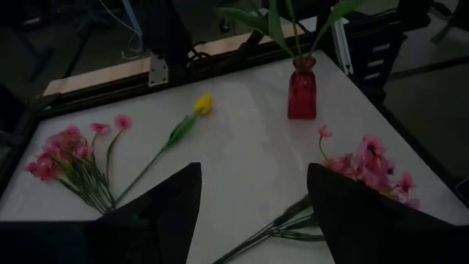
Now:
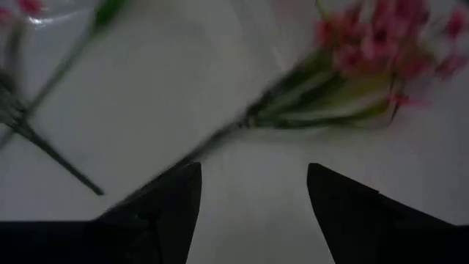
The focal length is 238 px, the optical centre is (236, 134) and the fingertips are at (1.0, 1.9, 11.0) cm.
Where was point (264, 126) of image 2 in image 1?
[286, 237]
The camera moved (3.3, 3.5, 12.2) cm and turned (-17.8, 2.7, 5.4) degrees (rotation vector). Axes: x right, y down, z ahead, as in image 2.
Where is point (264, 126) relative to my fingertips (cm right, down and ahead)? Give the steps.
In image 1: (286, 237)
Lens distortion: small
Corrected for the turn = (286, 237) rotated by (17.8, -2.7, -5.4) degrees = (276, 153)
Parallax in y = 153 - 126 = 27 px
Pixels from centre = 153 - 134 = 19 px
Depth = (focal length × move down - pixels from centre × move ahead) / parallax = (238 × 3.5 - 19 × 12.2) / 27 = (833 - 231.8) / 27 = 601.2 / 27 = 22.3 cm
Right of the camera = (x - centre x) × depth / focal length = (264 - 236) × 22.3 / 238 = 2.6 cm
Down from the camera = (y - centre y) × depth / focal length = (126 - 134) × 22.3 / 238 = -0.7 cm
From the fingertips = (right, down, depth) - fingertips = (2.6, -0.7, 22.3) - (1.0, 1.9, 11.0) = (1.6, -2.6, 11.3) cm
Between the fingers? no
